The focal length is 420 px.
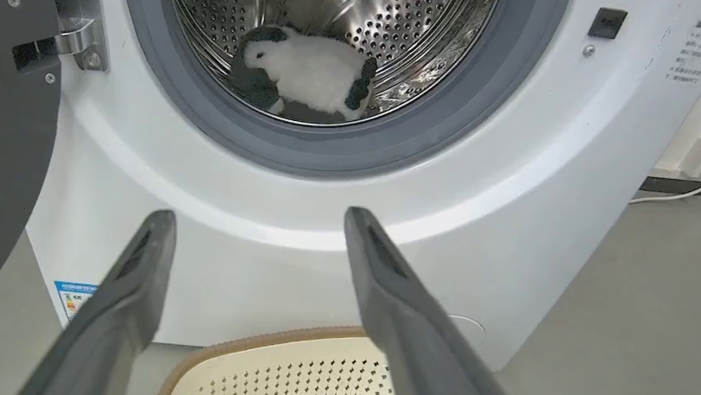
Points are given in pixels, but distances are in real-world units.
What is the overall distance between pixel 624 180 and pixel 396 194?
211 millimetres

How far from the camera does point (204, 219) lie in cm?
43.6

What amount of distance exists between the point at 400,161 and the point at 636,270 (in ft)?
2.445

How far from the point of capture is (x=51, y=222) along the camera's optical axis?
16.58 inches

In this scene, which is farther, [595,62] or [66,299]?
[66,299]

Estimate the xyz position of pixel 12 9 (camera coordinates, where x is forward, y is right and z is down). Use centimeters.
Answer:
(25.6, -22.6, -12.8)

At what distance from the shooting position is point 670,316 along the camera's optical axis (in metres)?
0.851

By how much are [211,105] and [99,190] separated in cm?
15.1

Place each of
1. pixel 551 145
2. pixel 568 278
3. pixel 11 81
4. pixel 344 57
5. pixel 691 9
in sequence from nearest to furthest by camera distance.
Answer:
1. pixel 11 81
2. pixel 691 9
3. pixel 551 145
4. pixel 568 278
5. pixel 344 57

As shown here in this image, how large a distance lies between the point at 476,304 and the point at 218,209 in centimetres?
33.0

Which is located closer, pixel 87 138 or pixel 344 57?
pixel 87 138

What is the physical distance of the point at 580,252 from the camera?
1.648ft

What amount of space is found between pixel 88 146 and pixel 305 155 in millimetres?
212

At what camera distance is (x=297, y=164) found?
16.88 inches

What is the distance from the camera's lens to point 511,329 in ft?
1.897

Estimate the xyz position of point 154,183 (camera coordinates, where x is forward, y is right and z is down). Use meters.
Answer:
(0.415, -0.201, -0.016)

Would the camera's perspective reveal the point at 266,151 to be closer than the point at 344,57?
Yes

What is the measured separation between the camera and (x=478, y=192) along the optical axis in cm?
46.0

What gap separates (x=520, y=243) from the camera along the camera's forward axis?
1.597ft

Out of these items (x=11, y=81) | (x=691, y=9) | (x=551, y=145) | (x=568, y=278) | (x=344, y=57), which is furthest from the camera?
(x=344, y=57)

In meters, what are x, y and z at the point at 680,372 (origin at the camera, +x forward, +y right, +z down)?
(0.749, 0.530, 0.285)

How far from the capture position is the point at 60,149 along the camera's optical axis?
37.6 centimetres

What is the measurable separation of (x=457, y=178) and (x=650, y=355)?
1.881ft
